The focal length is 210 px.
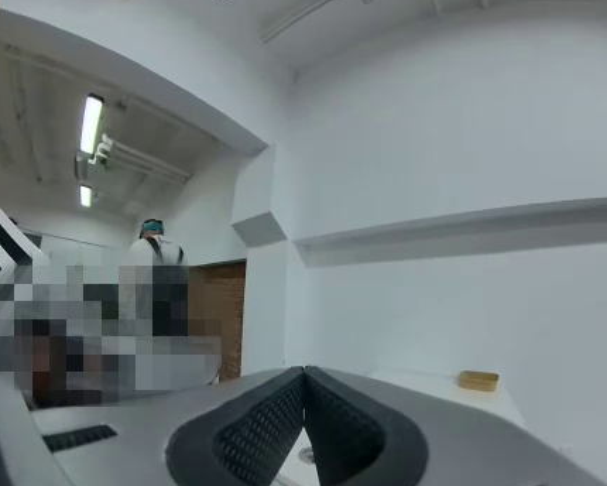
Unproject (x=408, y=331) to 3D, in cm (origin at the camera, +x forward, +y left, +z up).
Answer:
(95.4, -53.2, -43.9)

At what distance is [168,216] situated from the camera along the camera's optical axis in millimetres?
3367

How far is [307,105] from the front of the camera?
1.640 metres

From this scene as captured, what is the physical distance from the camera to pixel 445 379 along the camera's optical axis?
0.750m

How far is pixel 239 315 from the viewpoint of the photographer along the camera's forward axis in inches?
72.25

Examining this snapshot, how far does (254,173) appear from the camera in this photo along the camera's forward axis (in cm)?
151.2

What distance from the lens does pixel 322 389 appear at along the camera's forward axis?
87 mm

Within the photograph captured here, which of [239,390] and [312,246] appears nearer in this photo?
[239,390]

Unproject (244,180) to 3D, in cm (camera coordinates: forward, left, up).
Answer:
(157.6, 44.4, 48.2)

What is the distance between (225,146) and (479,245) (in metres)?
2.827

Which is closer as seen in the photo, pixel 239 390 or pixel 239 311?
pixel 239 390

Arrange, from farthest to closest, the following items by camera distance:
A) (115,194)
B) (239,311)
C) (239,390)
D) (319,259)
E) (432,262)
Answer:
1. (115,194)
2. (239,311)
3. (319,259)
4. (432,262)
5. (239,390)

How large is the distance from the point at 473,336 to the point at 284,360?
101.7 cm

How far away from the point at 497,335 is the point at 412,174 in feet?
2.830

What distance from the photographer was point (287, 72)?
6.040 feet

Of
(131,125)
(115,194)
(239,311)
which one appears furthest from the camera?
(115,194)

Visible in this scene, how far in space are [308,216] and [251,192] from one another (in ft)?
1.496

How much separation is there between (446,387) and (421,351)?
232 mm

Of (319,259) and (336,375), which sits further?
(319,259)

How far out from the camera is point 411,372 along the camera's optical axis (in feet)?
2.899

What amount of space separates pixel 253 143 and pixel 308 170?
18.15 inches

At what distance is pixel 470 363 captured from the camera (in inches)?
28.83

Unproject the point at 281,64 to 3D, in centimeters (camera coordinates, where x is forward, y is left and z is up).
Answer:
(178.1, 21.4, 175.8)
